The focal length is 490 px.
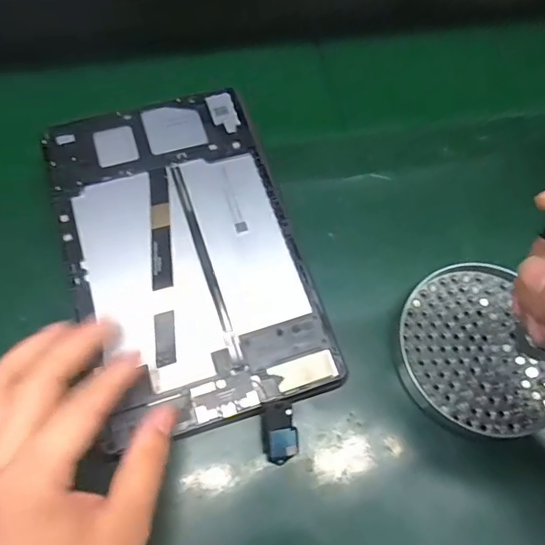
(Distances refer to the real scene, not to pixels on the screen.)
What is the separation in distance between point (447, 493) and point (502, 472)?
1.74 inches

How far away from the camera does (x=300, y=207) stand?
376 mm

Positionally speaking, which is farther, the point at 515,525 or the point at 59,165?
the point at 59,165

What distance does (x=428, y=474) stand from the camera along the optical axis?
0.313 metres

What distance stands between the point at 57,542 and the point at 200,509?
96mm

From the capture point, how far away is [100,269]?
0.321 metres

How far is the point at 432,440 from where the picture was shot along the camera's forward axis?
323mm

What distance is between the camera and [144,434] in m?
0.258

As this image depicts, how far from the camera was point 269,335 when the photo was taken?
30.7 centimetres

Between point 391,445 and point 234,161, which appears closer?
point 391,445

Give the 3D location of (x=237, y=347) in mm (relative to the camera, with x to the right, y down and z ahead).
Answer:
(-22, 46, 300)

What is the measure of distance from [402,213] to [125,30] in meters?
0.429

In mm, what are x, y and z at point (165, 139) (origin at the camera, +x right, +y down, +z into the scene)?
(-80, -99, 365)

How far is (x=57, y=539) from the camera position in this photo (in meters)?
0.211

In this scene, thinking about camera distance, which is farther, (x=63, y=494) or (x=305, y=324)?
(x=305, y=324)

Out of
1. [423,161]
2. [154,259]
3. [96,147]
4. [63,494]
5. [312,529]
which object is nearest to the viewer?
[63,494]

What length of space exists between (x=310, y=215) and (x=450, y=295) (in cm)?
11.7

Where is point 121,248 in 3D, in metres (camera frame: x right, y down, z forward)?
(-0.101, -0.016, 0.327)

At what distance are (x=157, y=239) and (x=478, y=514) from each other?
0.904 feet

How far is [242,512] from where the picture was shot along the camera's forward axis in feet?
0.956

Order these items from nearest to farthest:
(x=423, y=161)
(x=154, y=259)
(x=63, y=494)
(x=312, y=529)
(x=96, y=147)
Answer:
1. (x=63, y=494)
2. (x=312, y=529)
3. (x=154, y=259)
4. (x=96, y=147)
5. (x=423, y=161)

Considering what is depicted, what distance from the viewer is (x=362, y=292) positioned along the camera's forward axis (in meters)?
0.353

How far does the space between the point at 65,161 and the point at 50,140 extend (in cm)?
2.3
